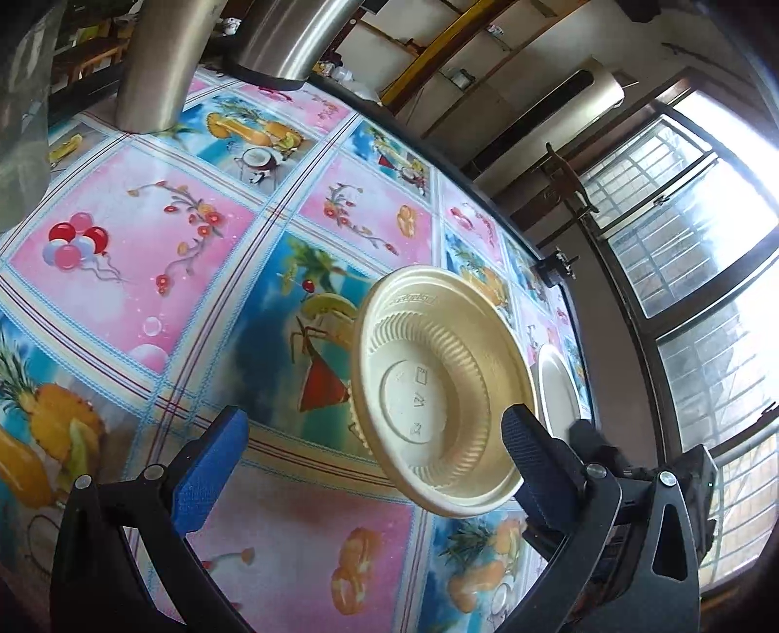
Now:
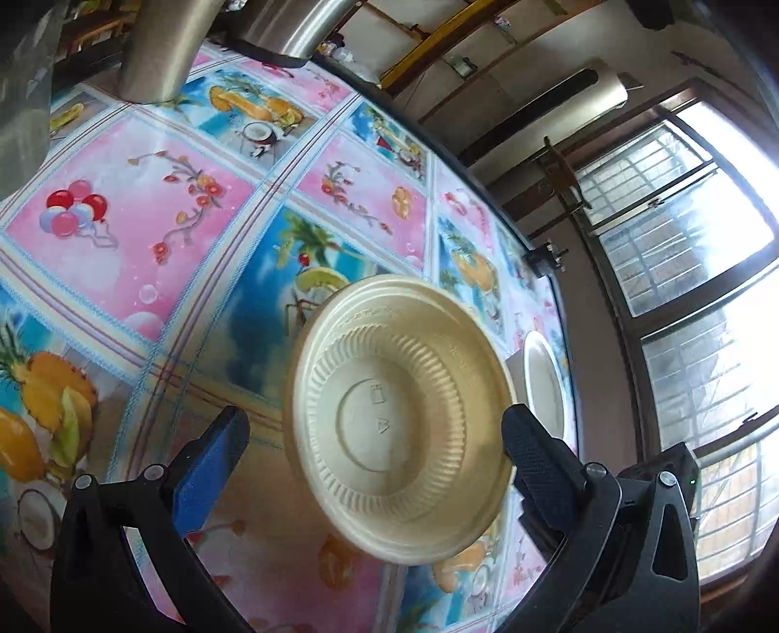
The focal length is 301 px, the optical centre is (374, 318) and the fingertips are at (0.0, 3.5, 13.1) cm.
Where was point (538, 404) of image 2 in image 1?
[553, 415]
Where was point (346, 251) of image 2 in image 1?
[351, 275]
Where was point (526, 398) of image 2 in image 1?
[541, 408]
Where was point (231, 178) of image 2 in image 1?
[232, 206]
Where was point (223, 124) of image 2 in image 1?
[221, 151]
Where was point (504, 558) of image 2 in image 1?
[524, 575]
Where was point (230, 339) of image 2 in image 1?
[236, 368]
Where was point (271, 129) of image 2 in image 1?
[270, 154]
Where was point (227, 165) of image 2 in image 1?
[227, 193]
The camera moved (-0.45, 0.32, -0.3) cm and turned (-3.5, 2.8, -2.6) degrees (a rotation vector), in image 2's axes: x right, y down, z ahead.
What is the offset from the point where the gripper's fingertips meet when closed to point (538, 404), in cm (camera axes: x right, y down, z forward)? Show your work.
Same point in image 1: (553, 415)
Lens distortion: too large to triangulate
Depth ≈ 28.6 cm
Right of the camera ≈ 18.1 cm
Down from the camera ≈ 9.4 cm
From the fingertips = (right, down, depth) − fingertips = (18.1, 9.4, 28.6) − (0.0, 3.5, 13.1) = (18.1, 5.9, 15.5) cm
Would the fingertips close on that exact spot? no
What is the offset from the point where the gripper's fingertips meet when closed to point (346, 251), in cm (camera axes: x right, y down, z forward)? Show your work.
Same point in image 1: (351, 275)
Lens distortion: small
Without the rotation = (351, 275) rotated by (3.5, -2.8, 2.6) degrees = (338, 254)
Disparity in x = 338 − 346 = -8 px, too small to triangulate
Depth ≈ 20.4 cm
Right of the camera ≈ -1.9 cm
Down from the camera ≈ -4.7 cm
From the fingertips = (right, down, depth) − fingertips = (-1.9, -4.7, 20.4) − (0.0, 3.5, 13.1) = (-1.9, -8.2, 7.3) cm
Would the fingertips close on that exact spot? no
